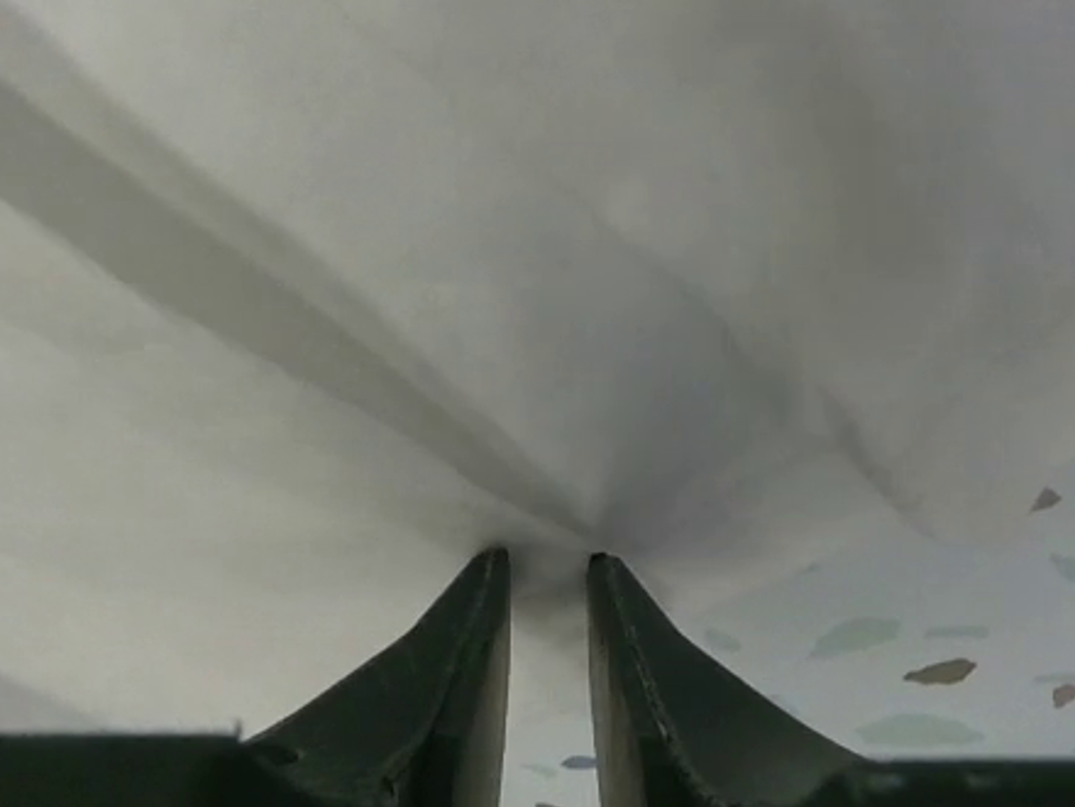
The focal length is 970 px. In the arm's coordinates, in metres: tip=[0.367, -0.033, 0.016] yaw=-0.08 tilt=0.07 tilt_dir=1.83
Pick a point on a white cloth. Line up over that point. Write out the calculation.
White cloth: at (260, 233)
Going straight down, the gripper lands at: (546, 543)
Error right in the picture ≈ -0.034 m
Error up in the picture ≈ 0.057 m
Picture right, in the arm's axes = (cos(yaw), sin(yaw)) = (cos(-0.08), sin(-0.08)) = (0.997, -0.080)
Picture up, in the arm's axes = (-sin(yaw), cos(yaw)) = (0.080, 0.997)
Move = error right × picture right + error up × picture up = -0.034 × (0.997, -0.080) + 0.057 × (0.080, 0.997) = (-0.029, 0.060) m
Goal = tip + move = (0.367, -0.033) + (-0.029, 0.060) = (0.338, 0.027) m
Distance to move = √((-0.029)² + 0.060²) = 0.067 m
Lined up to begin with (within 0.02 m)? 0.067 ≥ 0.02, so no
